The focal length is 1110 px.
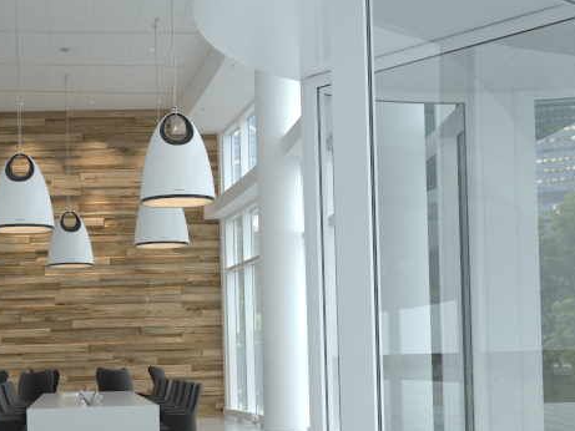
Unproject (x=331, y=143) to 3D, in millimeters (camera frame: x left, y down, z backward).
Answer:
(-282, -467, -7496)

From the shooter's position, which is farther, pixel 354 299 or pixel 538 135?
pixel 354 299

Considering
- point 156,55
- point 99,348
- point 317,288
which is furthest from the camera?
point 99,348

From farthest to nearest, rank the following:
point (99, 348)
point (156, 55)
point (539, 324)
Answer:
1. point (99, 348)
2. point (156, 55)
3. point (539, 324)

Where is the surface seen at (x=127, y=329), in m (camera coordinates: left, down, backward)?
(3.43, 2.44, -23.57)

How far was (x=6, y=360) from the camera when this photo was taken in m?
23.1

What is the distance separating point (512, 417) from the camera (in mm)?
4076

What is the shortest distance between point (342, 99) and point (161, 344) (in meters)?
19.5

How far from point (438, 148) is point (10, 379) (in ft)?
66.1

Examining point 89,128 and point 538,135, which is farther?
point 89,128

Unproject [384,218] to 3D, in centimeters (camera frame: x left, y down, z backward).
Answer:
(-38, 2, -442)

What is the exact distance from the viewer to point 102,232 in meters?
23.7

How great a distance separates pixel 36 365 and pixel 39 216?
9.27 meters

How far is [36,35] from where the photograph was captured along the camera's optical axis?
60.8ft

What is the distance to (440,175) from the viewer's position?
4.30 meters

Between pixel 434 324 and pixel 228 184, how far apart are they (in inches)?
781

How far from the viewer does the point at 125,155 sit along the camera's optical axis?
2405 cm

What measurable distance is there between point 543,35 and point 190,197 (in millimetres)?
8625

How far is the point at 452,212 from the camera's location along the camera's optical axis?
4265mm

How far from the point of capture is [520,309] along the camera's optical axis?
411 cm

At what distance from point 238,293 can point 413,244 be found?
19.2 m

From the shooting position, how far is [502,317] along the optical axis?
4.13 meters

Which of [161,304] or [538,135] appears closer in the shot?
[538,135]
